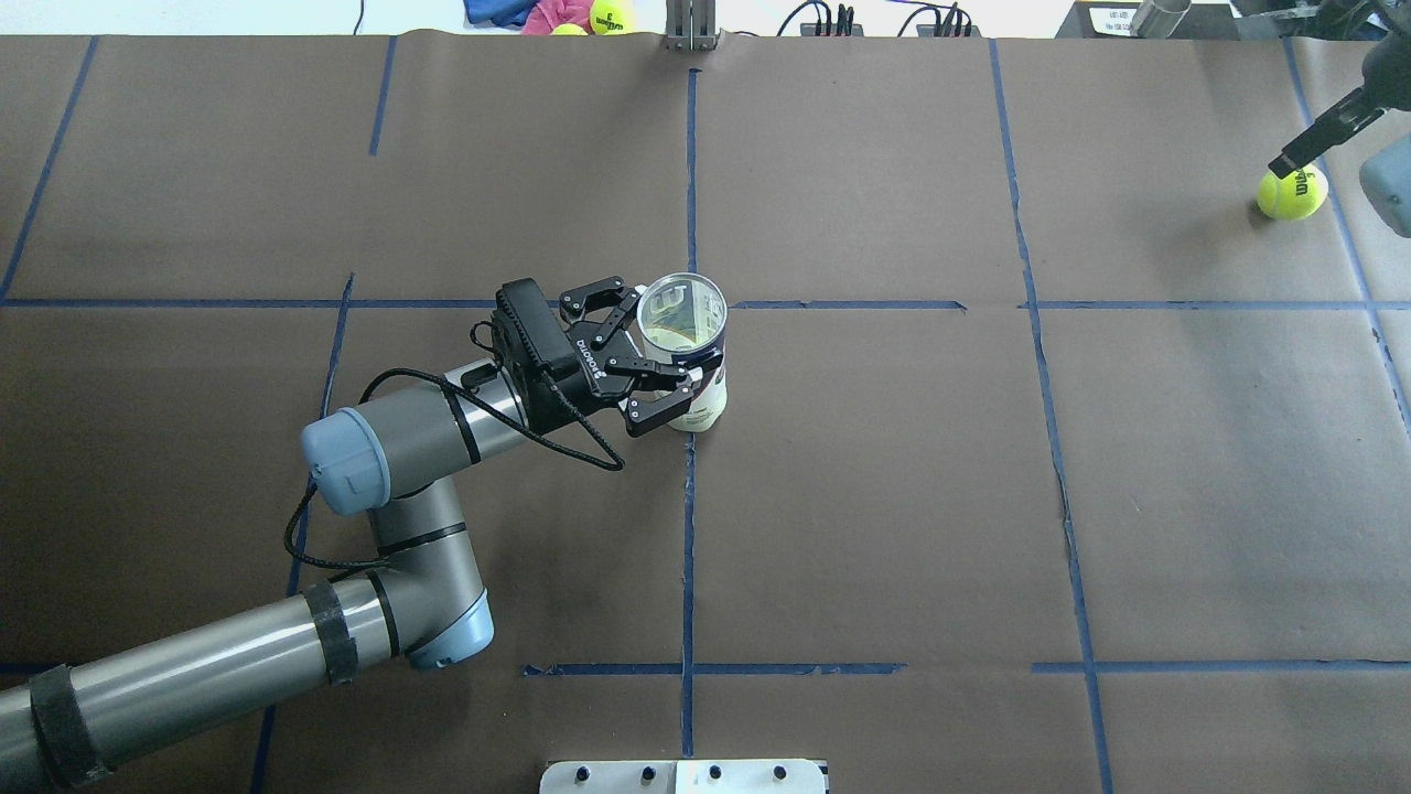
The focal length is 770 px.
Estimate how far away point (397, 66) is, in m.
1.01
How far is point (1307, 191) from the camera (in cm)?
89.2
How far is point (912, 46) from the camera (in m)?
1.03
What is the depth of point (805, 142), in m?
0.98
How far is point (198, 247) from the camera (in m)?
0.92
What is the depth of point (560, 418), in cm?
61.9
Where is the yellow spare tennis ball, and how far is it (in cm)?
(606, 17), 112.1 cm
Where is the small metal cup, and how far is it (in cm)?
(1152, 18), 106.9 cm
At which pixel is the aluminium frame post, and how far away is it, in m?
(689, 23), 0.988 m
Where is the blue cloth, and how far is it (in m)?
(503, 13), 1.174 m
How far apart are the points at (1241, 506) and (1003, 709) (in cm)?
34.5
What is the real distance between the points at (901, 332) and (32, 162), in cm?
107.8
